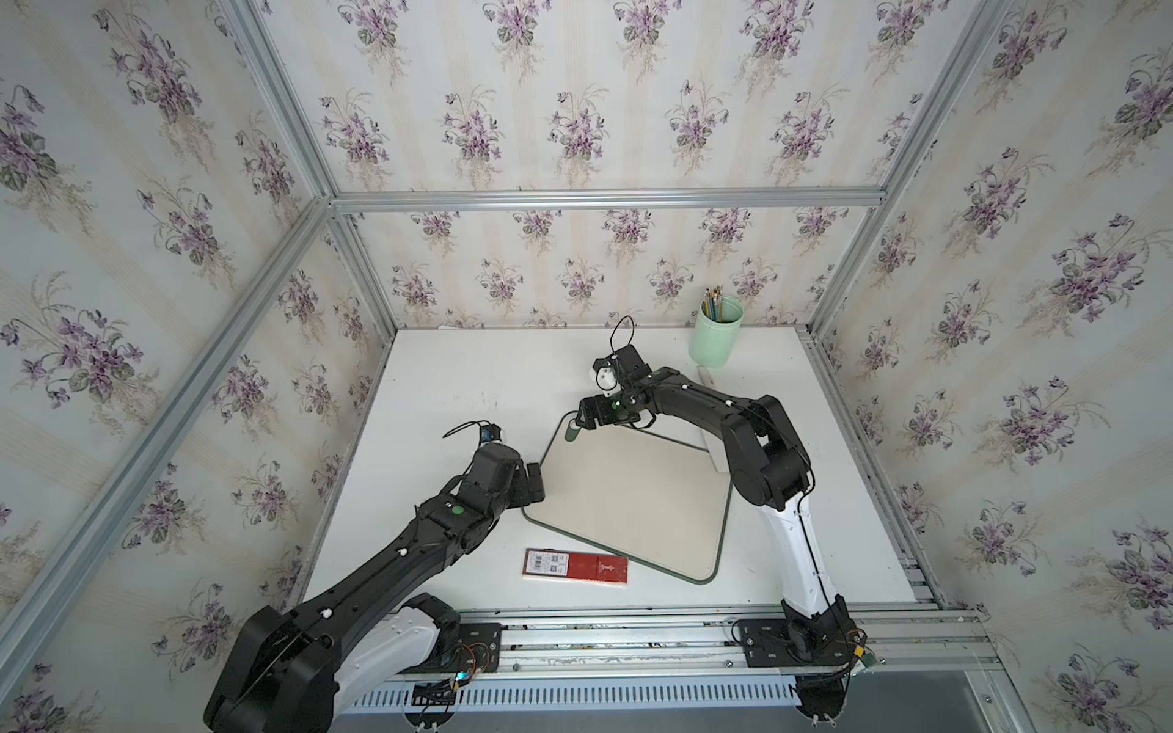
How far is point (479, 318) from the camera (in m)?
1.248
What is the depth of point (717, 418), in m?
0.627
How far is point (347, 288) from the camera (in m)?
1.077
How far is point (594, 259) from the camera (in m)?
1.127
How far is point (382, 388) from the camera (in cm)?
111.0
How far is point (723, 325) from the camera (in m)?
1.056
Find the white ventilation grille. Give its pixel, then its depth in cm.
(473, 692), 71.0 cm
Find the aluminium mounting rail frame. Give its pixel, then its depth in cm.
(551, 642), 76.1 cm
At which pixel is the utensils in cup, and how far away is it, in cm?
(713, 299), 105.0 cm
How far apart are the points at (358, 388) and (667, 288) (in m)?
0.830
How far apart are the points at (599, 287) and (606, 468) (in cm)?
49.7
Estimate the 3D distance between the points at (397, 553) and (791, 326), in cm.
115.4
